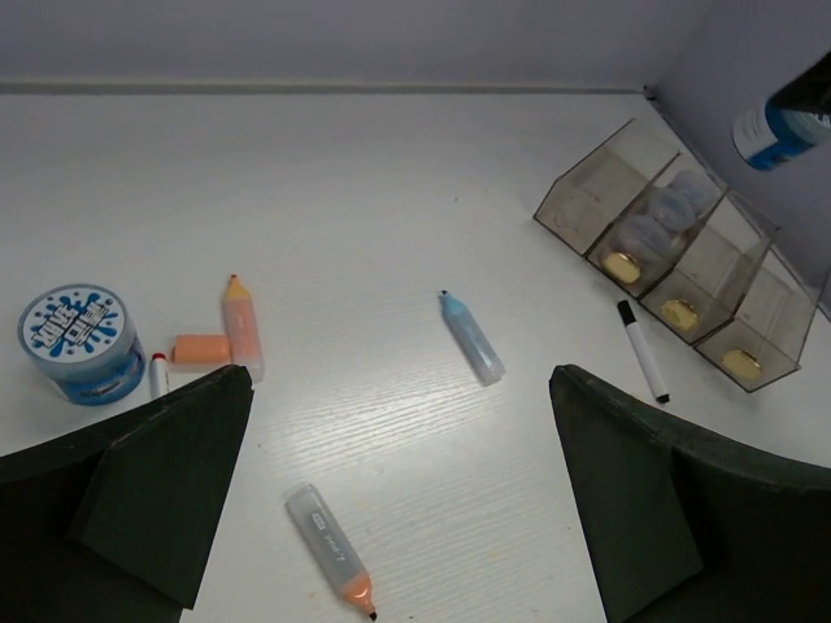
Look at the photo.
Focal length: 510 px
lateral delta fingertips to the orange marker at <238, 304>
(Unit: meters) 0.147m to the left
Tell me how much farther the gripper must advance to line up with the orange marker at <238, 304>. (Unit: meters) ~0.200m
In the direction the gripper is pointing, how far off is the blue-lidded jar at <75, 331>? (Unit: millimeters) ~117mm
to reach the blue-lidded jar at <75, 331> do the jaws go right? No
